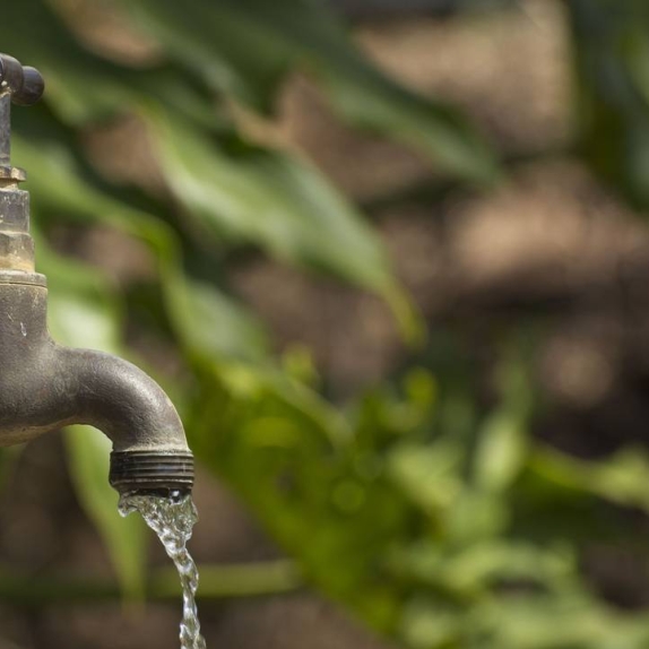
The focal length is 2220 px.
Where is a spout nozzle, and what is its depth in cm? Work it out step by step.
Pixel: (152, 470)
Edges: (109, 473), (193, 469)
Span in the image = sqrt((193 - 109)^2 + (473 - 469)^2) = 84 px
Physical span ≈ 2.6 cm
Depth = focal length * physical span / span in the image = 2220 * 2.6 / 84 = 68.7 cm
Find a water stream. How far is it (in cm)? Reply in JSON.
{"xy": [174, 541], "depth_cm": 72.9}
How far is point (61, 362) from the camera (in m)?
0.690
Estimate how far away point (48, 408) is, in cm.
68.7
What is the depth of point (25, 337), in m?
0.687
